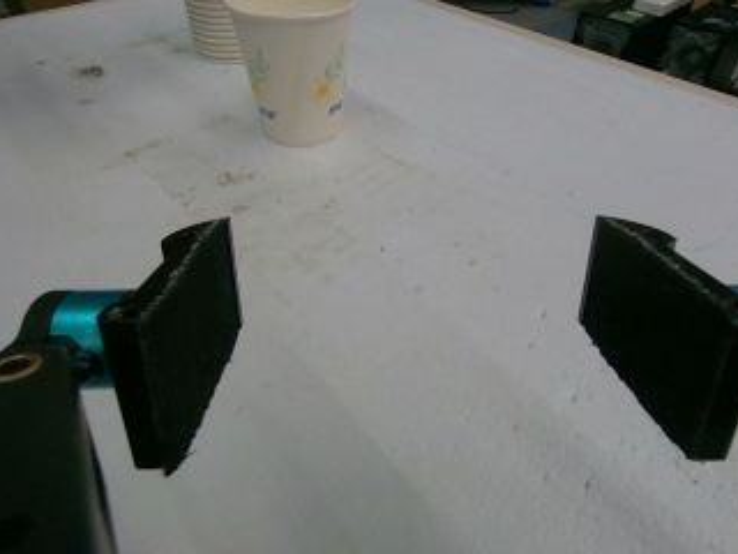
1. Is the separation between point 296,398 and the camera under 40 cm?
yes
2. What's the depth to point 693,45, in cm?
about 140.4 cm
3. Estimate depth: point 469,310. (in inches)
about 8.7 in
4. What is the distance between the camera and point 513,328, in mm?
about 214 mm
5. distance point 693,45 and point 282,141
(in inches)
about 61.6 in
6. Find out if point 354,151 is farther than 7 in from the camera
yes
